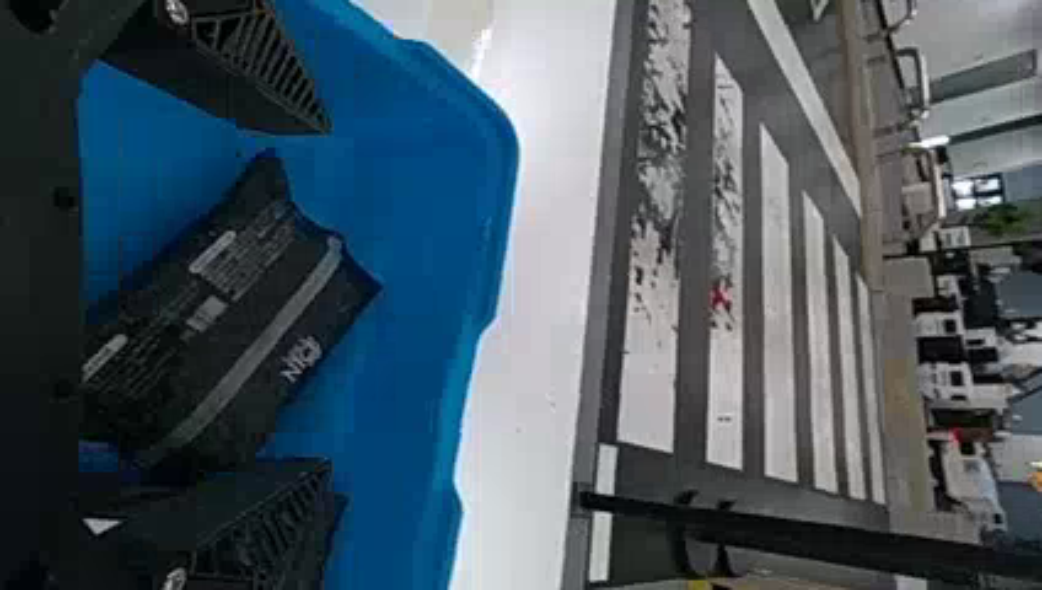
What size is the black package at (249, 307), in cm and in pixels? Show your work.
Physical span ≈ 12.1 cm
Opposite edges: (116, 441), (328, 229)
Span in the image = √((328 - 116)² + (441 - 229)²) = 300 px
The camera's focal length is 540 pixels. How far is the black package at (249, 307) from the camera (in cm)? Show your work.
Distance = focal length × physical span / span in the image = 540 × 12.1 / 300 = 21.8 cm
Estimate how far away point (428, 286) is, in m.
0.283
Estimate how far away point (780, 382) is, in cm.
314.5
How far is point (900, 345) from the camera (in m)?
5.906
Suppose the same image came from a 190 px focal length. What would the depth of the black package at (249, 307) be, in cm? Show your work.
Distance = focal length × physical span / span in the image = 190 × 12.1 / 300 = 7.7 cm
